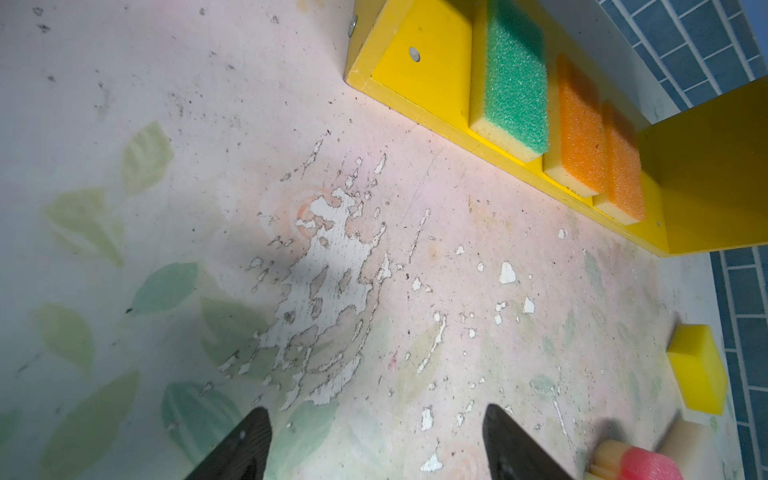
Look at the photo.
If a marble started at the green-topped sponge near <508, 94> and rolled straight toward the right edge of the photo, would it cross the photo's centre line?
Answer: no
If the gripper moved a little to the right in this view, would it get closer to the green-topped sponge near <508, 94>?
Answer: yes
